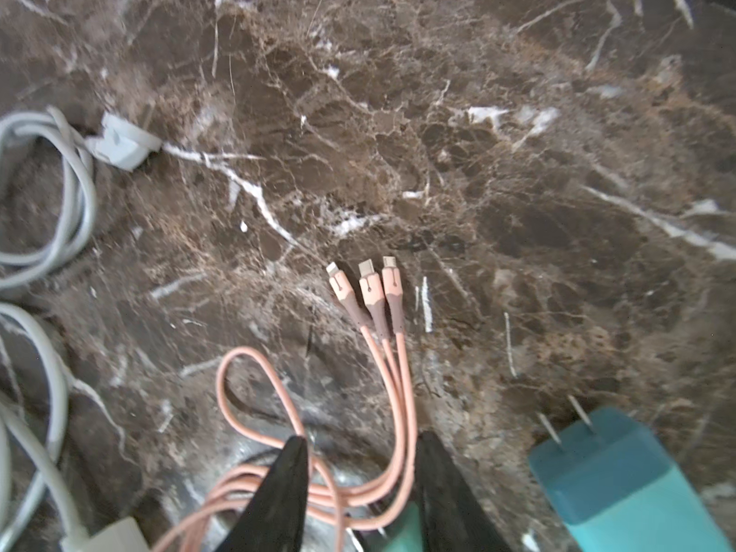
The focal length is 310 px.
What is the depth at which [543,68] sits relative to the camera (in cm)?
16.3

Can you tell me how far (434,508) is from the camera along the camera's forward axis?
0.071 m

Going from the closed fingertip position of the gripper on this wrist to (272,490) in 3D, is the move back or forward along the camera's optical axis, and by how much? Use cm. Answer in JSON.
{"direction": "back", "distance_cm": 2.5}

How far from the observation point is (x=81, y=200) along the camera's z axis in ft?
0.680

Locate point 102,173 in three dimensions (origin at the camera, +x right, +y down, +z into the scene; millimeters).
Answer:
(-196, -71, 225)

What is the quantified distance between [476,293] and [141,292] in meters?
0.207

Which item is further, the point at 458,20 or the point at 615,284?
the point at 458,20

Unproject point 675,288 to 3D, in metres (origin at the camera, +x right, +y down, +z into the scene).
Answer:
(0.133, 0.005, 0.136)

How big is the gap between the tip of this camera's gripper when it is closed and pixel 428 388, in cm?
6.6

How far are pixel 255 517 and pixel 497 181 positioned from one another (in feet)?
0.525

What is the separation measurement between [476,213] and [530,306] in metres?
0.050

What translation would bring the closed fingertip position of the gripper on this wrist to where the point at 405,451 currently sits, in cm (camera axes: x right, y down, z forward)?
(2.0, 2.6, 4.8)

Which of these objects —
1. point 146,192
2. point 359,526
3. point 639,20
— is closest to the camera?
point 359,526

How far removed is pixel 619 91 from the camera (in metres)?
0.153

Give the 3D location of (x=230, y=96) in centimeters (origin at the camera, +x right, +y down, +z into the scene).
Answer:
(-9.4, -11.5, 20.8)

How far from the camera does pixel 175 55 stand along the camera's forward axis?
8.90 inches

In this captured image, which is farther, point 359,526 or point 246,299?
point 246,299

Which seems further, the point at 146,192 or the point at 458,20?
the point at 146,192

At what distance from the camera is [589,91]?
156 millimetres

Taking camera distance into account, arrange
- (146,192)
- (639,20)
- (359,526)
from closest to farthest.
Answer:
1. (359,526)
2. (639,20)
3. (146,192)

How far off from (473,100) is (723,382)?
6.33 inches

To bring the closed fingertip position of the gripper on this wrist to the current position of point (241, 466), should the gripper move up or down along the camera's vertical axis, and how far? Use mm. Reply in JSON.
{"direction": "down", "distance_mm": 44}

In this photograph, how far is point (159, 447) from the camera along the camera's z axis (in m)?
0.181

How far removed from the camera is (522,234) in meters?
0.153

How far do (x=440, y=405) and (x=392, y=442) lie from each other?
29 mm

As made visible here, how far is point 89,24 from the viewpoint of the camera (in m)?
0.255

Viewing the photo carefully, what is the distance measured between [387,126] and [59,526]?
0.994 feet
